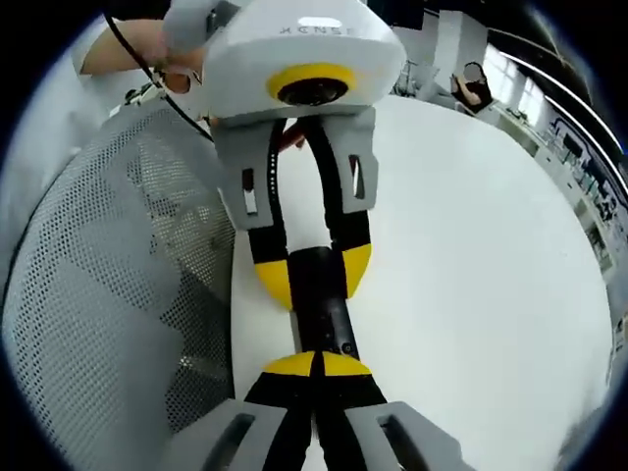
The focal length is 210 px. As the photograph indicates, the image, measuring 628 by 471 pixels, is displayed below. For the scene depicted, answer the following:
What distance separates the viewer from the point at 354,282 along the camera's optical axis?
0.507ft

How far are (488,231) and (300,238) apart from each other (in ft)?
0.826

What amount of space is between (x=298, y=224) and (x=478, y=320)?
0.694 feet

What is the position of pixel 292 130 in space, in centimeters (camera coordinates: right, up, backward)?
(-1.5, 8.2, -12.4)

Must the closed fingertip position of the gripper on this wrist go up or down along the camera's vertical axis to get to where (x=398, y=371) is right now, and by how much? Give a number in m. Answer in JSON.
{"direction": "down", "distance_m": 0.041}

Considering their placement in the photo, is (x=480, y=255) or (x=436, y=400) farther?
(x=480, y=255)

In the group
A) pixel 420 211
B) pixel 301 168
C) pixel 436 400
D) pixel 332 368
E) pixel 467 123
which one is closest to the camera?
pixel 332 368

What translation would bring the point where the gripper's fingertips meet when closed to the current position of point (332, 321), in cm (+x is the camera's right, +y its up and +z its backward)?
(0.1, 0.1, -2.1)

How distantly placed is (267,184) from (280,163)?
17.7cm

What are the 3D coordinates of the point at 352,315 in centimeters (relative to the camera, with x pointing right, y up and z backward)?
(3.0, -5.3, -16.0)

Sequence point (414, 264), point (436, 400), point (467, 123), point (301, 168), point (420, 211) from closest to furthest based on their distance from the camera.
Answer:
point (436, 400) < point (414, 264) < point (420, 211) < point (301, 168) < point (467, 123)

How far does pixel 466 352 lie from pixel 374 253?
13.5 centimetres

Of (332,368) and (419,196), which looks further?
(419,196)

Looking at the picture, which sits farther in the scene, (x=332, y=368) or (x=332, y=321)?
(x=332, y=321)

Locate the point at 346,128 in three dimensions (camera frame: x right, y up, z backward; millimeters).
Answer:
(18, 70, -104)

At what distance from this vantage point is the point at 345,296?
0.163m

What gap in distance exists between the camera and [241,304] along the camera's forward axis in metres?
0.163

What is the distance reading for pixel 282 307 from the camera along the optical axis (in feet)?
0.534

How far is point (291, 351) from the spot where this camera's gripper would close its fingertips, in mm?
40

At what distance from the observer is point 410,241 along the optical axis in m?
0.199

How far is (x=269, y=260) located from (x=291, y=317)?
0.177 ft

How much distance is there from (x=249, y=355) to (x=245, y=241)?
108mm

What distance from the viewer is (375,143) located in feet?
1.015

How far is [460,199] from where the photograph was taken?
0.785 feet

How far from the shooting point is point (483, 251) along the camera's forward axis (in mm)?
192

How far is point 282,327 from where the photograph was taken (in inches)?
6.06

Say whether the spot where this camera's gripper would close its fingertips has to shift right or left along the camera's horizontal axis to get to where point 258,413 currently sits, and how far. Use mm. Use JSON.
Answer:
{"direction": "left", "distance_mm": 30}
